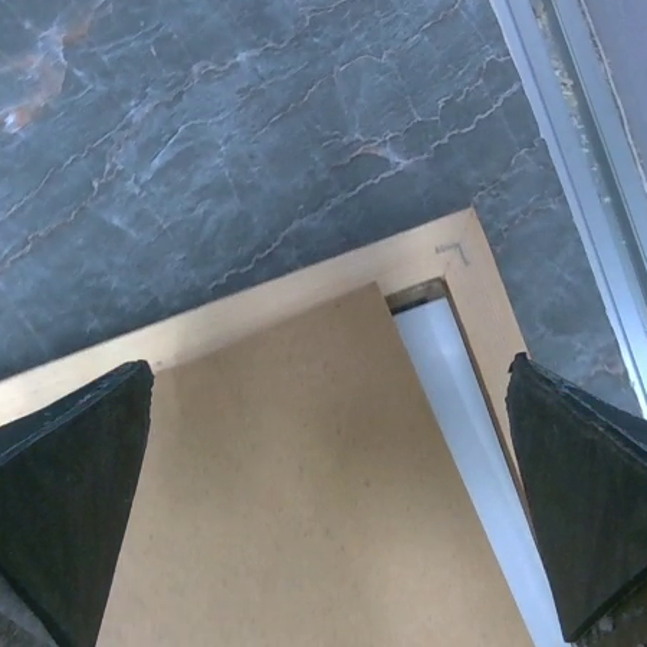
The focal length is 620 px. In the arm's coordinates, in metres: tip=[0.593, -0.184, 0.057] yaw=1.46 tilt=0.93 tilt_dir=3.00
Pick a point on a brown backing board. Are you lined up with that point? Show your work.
Brown backing board: pixel (305, 539)
Where the gripper would land if lowered vertically: (325, 366)
Offset right in the picture ≈ -0.006 m
Offset up in the picture ≈ -0.050 m
Picture right, in the arm's axes = (cos(yaw), sin(yaw)) = (cos(1.46), sin(1.46)) = (0.111, 0.994)
Picture up, in the arm's axes = (-sin(yaw), cos(yaw)) = (-0.994, 0.111)
Move = offset right · picture right + offset up · picture up = -0.006 · (0.111, 0.994) + (-0.050) · (-0.994, 0.111) = (0.049, -0.012) m
Target = tip + move = (0.593, -0.184) + (0.049, -0.012) = (0.642, -0.196) m
Length of the move = √(0.049² + (-0.012)²) = 0.050 m
Lined up (within 0.02 m)? 0.050 ≥ 0.02, so no
